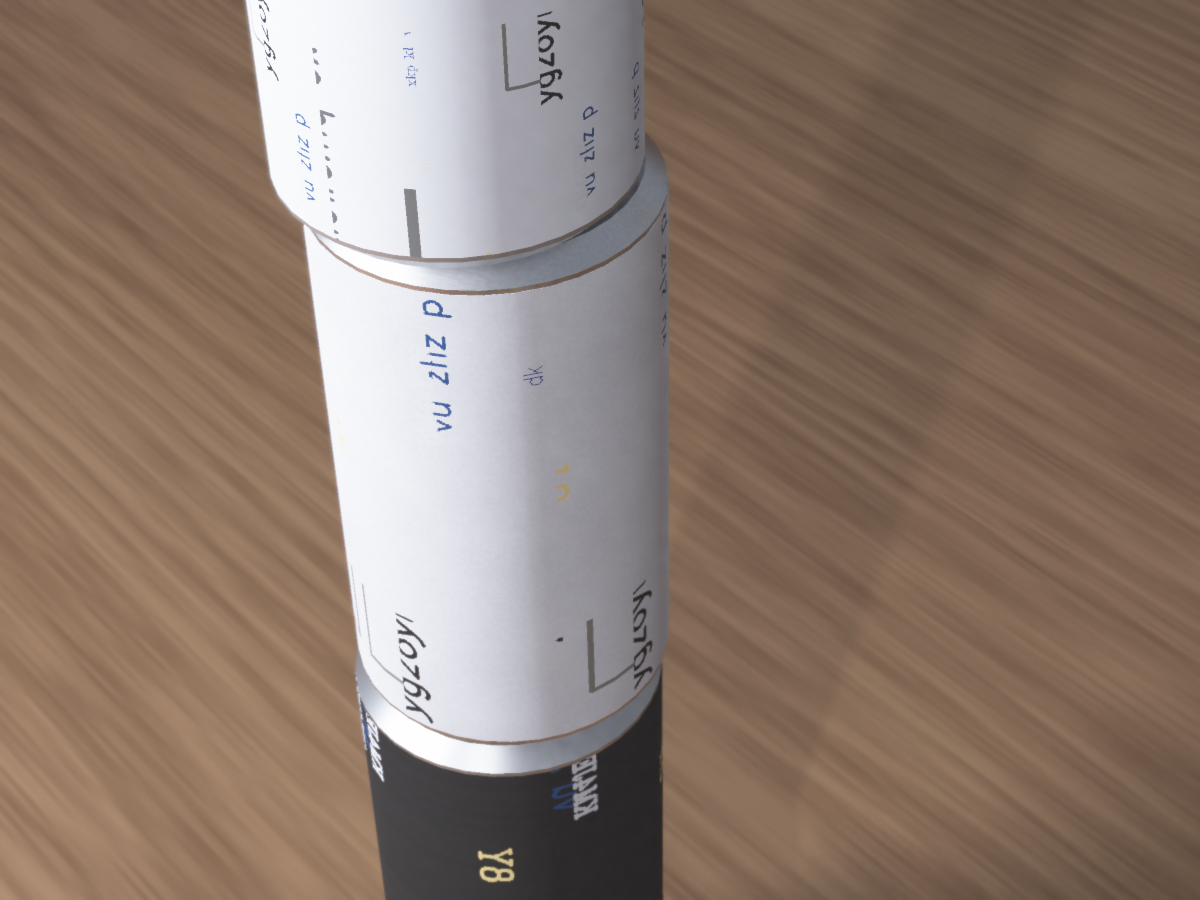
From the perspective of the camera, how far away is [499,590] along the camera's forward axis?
1.387 ft

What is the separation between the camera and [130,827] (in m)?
0.69

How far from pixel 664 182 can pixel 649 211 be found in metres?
0.01

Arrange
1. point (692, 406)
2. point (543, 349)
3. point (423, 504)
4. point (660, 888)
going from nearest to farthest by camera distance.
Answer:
1. point (543, 349)
2. point (423, 504)
3. point (660, 888)
4. point (692, 406)

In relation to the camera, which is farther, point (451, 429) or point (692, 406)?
point (692, 406)

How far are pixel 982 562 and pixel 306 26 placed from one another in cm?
47.1

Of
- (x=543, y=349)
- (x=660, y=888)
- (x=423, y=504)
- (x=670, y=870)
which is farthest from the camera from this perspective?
(x=670, y=870)

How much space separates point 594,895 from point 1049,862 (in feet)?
0.75

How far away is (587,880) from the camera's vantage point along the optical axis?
485 mm

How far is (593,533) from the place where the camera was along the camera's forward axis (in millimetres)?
421

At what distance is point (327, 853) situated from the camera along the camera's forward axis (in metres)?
0.68

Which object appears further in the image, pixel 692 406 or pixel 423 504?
pixel 692 406

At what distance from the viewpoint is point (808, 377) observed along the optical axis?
850 mm

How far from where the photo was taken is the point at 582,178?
0.37 meters

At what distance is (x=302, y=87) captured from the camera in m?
0.36

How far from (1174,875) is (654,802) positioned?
240 millimetres

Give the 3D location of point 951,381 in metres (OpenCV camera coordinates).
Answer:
(0.133, -0.026, 0.847)

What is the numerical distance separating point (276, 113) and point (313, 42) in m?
0.02

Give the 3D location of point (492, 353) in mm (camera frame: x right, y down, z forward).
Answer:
(-19, -17, 386)

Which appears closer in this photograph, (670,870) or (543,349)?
(543,349)

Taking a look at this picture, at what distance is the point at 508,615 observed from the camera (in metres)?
0.43

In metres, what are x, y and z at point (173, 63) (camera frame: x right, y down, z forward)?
(-0.198, -0.179, 1.035)

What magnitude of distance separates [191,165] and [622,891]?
55.4cm
